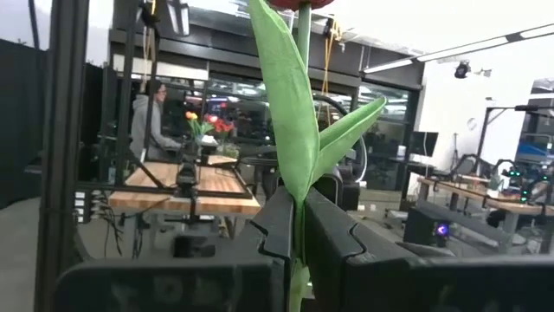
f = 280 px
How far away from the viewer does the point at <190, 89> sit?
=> ~453 cm
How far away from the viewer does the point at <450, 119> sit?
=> ~504 cm
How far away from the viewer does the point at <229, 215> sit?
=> ~148 cm
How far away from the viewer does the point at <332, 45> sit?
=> ~496 cm
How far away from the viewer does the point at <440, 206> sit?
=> ~342 cm
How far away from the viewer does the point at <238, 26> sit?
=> ~427 cm
